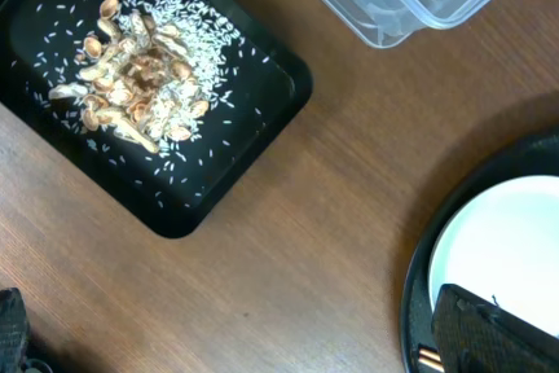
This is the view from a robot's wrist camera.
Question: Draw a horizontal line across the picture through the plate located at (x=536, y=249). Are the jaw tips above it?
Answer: no

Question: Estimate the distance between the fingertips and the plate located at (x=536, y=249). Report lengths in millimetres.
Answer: 406

